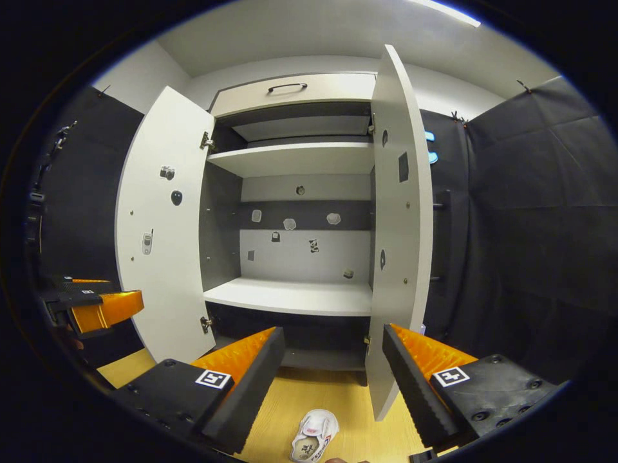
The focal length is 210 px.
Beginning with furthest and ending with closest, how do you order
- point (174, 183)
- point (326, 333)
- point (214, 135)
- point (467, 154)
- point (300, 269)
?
1. point (467, 154)
2. point (300, 269)
3. point (326, 333)
4. point (214, 135)
5. point (174, 183)

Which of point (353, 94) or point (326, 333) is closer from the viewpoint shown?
point (353, 94)

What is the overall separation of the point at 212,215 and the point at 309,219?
33.5 centimetres

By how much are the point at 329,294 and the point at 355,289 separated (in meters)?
0.094

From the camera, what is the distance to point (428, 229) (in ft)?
0.607

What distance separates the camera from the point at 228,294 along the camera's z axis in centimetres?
52.6

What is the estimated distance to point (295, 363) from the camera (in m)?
0.451

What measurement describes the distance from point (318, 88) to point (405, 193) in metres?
0.493

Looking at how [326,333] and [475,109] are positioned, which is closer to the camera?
[326,333]

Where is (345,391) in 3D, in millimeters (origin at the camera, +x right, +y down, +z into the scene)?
(88, 537, 418)

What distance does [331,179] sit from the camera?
28.17 inches

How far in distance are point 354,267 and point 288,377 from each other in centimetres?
49.9

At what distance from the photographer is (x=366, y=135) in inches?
27.21

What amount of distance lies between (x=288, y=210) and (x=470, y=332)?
109.1cm

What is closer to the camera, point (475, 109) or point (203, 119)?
point (203, 119)

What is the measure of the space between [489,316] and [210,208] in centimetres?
122.7

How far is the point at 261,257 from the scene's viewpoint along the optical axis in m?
0.762

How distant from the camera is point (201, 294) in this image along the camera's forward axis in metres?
0.501

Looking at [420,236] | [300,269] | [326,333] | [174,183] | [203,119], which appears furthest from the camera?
[300,269]

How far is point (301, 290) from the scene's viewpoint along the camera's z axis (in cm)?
59.1

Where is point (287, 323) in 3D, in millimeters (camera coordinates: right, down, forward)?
(-90, 396, 707)

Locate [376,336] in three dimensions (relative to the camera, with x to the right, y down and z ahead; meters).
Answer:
(0.127, 0.233, 0.334)

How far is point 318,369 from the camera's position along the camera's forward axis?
428 millimetres
